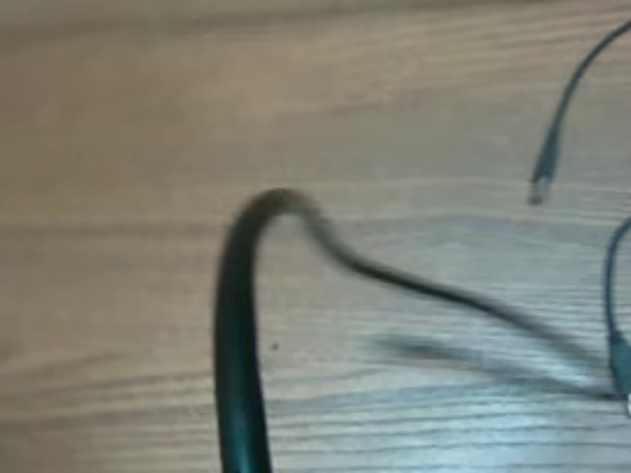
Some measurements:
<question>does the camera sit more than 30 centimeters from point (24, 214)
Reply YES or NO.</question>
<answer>YES</answer>
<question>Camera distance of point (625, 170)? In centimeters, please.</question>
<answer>46.2 centimeters</answer>
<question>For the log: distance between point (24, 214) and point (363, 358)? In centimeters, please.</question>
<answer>27.6 centimeters</answer>
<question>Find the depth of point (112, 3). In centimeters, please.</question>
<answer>56.1 centimeters</answer>
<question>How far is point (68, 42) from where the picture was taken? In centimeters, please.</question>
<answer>59.3 centimeters</answer>
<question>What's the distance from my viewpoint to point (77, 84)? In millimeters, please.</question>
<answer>577 millimeters</answer>
